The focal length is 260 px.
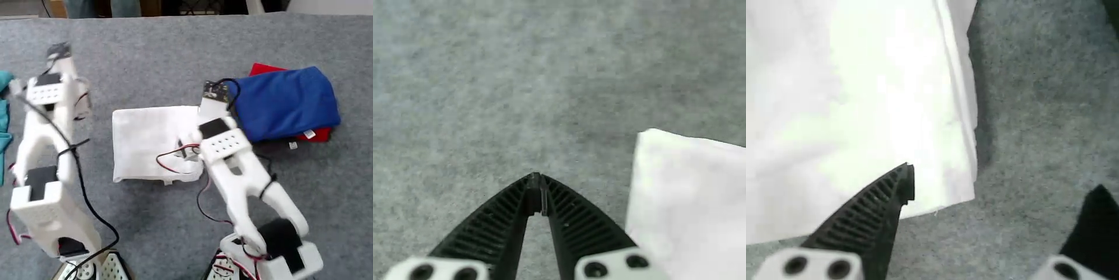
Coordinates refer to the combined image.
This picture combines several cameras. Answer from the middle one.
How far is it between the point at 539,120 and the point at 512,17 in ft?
0.19

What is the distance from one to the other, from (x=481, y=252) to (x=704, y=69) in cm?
15.0

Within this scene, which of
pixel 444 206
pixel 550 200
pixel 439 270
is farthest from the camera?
pixel 444 206

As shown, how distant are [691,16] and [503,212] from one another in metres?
0.14

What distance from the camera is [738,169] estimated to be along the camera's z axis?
16.6 cm

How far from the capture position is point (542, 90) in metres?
0.15

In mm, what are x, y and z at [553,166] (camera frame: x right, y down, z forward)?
(0, 18, 164)

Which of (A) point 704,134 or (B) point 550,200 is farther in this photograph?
(A) point 704,134

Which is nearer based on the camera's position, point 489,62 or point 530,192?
point 530,192

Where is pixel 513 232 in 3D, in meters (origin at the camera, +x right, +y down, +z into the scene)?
(-0.014, 0.034, 0.094)

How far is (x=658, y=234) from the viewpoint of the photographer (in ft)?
0.56

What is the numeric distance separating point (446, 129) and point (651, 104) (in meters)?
0.12

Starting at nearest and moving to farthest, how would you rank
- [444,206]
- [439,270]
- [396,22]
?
1. [439,270]
2. [396,22]
3. [444,206]

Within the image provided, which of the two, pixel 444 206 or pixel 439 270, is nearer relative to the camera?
pixel 439 270

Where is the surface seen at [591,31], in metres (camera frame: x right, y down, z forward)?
(0.021, -0.059, 0.148)

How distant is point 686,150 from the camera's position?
0.535ft

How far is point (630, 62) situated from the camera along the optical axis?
152 mm

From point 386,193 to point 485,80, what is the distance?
0.09m

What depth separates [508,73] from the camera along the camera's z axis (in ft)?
0.50

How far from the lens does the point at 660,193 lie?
6.65 inches

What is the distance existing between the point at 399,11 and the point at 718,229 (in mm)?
233

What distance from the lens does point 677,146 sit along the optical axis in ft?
0.53

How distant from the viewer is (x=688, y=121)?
16.0 centimetres
